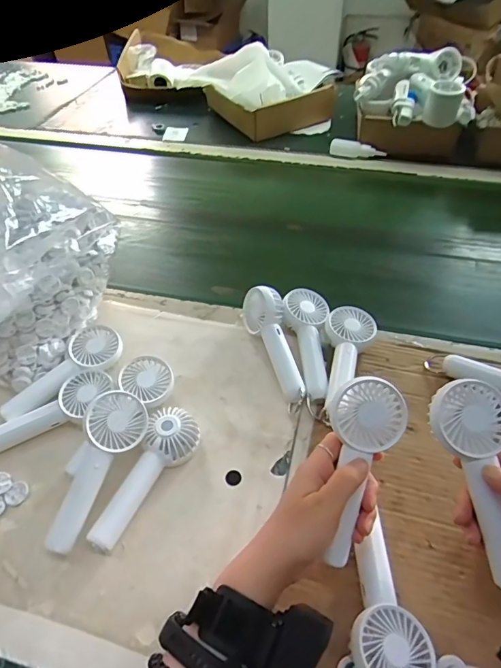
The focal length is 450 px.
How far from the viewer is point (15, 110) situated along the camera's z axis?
1070 mm

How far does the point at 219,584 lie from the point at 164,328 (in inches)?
12.60

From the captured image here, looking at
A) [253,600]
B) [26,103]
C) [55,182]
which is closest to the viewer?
[253,600]

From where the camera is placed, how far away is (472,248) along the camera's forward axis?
68.0 cm

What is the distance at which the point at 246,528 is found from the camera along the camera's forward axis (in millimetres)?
400

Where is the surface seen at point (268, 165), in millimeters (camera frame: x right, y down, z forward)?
(35, -323, 865)

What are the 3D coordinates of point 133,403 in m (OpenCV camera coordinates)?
(-0.113, 0.068, 0.437)

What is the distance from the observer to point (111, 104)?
108.1 centimetres

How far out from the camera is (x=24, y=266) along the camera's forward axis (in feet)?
1.569

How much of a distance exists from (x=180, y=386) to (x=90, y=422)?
11.9cm

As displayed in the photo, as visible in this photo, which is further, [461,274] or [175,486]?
[461,274]

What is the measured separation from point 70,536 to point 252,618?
0.179 meters

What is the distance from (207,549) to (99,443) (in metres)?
0.134

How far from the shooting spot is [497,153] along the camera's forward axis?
899 millimetres

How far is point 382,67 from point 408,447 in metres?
0.735

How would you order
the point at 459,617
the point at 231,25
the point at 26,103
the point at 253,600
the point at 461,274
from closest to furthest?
the point at 253,600, the point at 459,617, the point at 461,274, the point at 26,103, the point at 231,25

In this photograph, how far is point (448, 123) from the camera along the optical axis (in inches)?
30.86

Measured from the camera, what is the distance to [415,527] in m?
0.398

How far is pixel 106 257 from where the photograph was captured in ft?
1.717

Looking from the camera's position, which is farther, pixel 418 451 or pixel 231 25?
pixel 231 25

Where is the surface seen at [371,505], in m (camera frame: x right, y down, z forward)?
(0.093, 0.132, 0.346)

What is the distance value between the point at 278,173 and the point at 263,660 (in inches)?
30.65

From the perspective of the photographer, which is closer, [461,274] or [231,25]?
[461,274]
